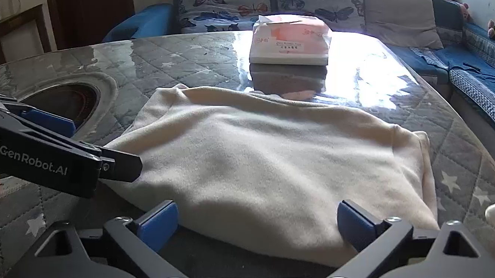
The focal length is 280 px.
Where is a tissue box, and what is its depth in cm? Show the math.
Location: (282, 38)
Edges: (252, 38), (330, 41)
Apparent size = sqrt((330 - 252)^2 + (41 - 38)^2) = 78 px
Actual size ≈ 11.7 cm
Distance from the camera = focal length * actual size / apparent size = 280 * 11.7 / 78 = 42.0 cm
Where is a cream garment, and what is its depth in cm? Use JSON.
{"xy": [258, 172], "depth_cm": 18.9}
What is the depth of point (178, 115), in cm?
23.9
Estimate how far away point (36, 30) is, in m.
1.756
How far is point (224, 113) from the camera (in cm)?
25.6
